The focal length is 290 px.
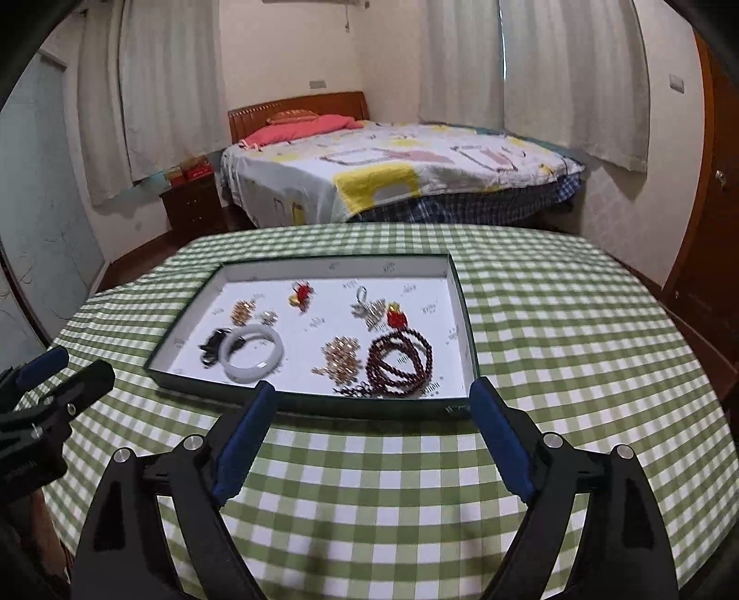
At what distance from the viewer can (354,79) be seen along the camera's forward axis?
7.222 ft

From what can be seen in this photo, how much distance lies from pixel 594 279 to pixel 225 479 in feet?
1.619

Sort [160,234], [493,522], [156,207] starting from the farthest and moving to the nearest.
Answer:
[160,234] > [156,207] > [493,522]

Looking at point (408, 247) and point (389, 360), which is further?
point (408, 247)

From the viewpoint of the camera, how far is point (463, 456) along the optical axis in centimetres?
18.7

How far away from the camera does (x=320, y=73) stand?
2001mm

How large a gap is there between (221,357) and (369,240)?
1.093 ft

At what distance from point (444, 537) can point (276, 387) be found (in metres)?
0.194

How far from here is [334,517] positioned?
15.7 centimetres

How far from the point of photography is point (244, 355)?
281mm

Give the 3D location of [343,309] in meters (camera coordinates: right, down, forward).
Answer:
(-0.034, 0.000, 0.328)

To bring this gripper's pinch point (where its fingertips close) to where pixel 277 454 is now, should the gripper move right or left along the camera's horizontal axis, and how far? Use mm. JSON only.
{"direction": "left", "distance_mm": 78}

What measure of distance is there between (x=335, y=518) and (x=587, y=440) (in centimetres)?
21.3

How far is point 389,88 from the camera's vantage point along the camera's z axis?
2.022 m

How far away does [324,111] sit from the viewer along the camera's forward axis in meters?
2.203

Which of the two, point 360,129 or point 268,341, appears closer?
point 268,341

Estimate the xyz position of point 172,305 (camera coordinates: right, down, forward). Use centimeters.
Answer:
(-32.1, -0.6, 37.1)

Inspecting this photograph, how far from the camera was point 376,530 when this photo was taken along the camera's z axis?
0.148 m

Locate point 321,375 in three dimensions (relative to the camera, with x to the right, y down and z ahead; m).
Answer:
(-0.048, 0.062, 0.257)

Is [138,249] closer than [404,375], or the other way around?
[404,375]

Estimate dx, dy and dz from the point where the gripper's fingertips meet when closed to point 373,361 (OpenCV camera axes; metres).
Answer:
(0.000, 0.011, 0.126)

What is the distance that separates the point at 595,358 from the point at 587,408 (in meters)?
0.071

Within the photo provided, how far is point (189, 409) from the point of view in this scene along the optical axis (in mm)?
228

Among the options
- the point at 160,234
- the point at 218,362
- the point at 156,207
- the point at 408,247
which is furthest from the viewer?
the point at 160,234

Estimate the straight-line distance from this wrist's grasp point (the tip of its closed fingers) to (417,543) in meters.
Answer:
0.122

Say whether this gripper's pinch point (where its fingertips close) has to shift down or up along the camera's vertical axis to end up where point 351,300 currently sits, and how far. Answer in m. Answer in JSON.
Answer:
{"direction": "up", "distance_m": 0.047}

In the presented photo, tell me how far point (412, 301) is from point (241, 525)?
0.944ft
